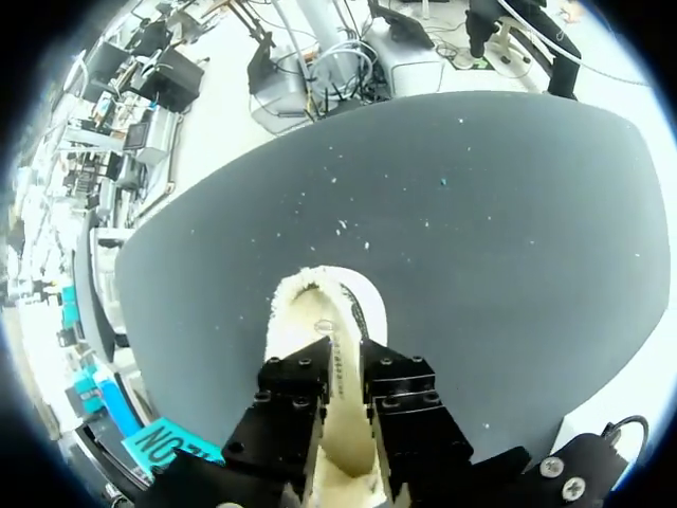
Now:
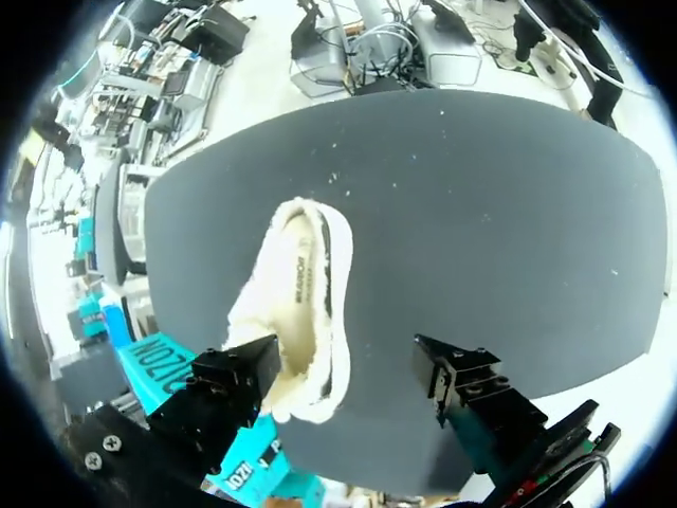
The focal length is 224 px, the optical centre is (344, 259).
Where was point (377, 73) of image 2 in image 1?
[339, 97]
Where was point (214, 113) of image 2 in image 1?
[177, 164]
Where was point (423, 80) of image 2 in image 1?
[387, 97]
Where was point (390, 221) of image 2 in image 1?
[431, 270]
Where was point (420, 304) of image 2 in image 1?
[477, 356]
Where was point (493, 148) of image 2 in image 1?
[522, 156]
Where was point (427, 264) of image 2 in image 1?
[481, 310]
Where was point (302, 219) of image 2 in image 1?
[315, 296]
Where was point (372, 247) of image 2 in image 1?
[414, 307]
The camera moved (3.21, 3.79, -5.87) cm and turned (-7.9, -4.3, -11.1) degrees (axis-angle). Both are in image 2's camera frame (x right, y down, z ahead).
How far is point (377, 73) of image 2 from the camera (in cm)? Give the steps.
Match in image 1: (339, 97)
Lens distortion: too large to triangulate
Estimated depth ~ 71.7 cm
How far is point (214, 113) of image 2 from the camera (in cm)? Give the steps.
Match in image 1: (177, 164)
Lens distortion: too large to triangulate
Estimated depth ~ 124.5 cm
